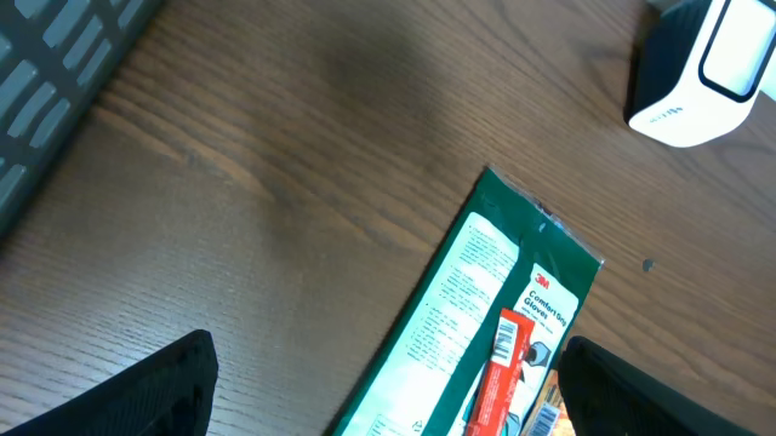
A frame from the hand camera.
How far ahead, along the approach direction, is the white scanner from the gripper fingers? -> I'd say 29.5 cm.
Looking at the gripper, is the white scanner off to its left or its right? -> Going by the photo, right.
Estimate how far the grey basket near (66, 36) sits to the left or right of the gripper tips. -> Probably 13.1 cm to the left.
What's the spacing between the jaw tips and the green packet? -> The gap is 23.8 cm.
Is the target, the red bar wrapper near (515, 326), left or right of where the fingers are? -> Right, as far as I can tell.
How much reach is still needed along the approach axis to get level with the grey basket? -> 10.3 cm or so.
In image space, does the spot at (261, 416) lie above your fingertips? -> No.
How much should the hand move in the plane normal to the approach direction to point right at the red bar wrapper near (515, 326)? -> You'd move 9.7 cm to the right and 13.5 cm down.
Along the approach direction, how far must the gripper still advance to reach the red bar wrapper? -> Roughly 16.5 cm ahead of the tips.
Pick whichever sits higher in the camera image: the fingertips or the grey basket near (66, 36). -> The grey basket near (66, 36) is higher in the camera image.
